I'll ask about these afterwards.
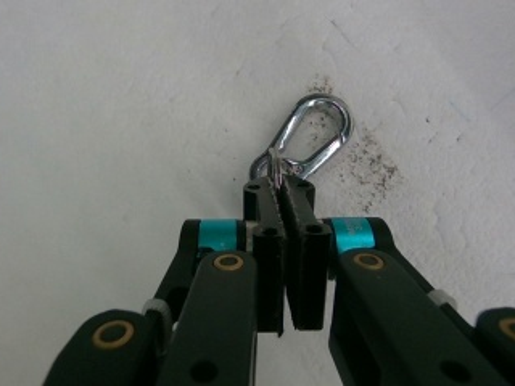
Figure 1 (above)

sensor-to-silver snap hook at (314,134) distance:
135 mm
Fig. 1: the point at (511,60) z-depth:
138 mm
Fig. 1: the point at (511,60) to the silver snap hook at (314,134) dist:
80 mm
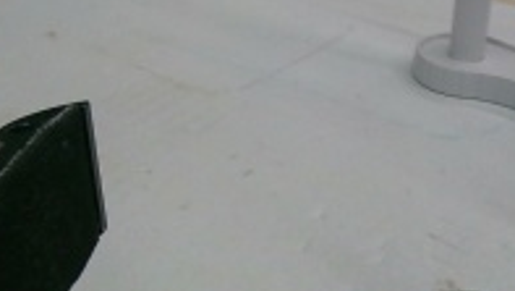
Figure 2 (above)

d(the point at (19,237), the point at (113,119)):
234 mm
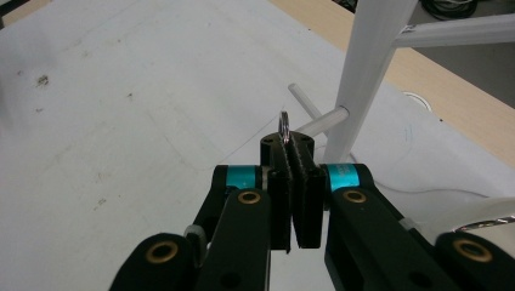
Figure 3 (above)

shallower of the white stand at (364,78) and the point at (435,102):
The white stand at (364,78)
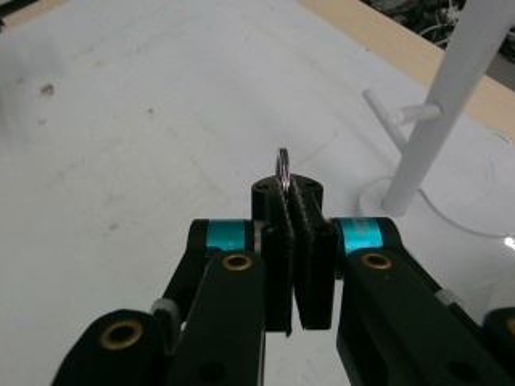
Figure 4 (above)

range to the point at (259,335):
53 mm
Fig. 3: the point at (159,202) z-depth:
289 mm
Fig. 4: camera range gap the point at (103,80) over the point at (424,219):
145 mm
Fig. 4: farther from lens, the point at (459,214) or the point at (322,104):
The point at (322,104)
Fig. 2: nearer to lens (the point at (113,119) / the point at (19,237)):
The point at (19,237)
